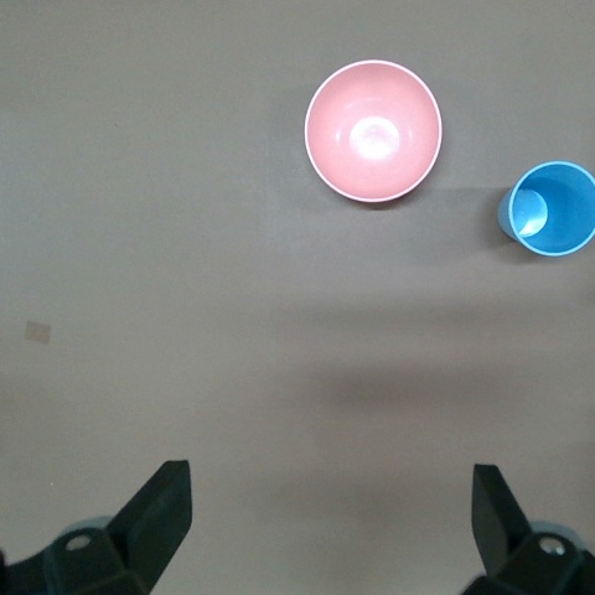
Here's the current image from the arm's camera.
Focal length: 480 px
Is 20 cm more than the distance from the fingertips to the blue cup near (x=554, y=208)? No.
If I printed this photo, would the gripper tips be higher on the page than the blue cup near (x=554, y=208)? No.
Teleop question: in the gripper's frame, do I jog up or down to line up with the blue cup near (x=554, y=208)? Up.
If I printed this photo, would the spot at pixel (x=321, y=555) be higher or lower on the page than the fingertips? Lower.
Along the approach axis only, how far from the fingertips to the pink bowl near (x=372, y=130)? Approximately 37.4 cm.
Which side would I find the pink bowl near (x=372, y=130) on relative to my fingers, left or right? Right.
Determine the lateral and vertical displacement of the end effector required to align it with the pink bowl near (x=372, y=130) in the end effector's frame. Right by 2.0 cm and up by 19.8 cm.
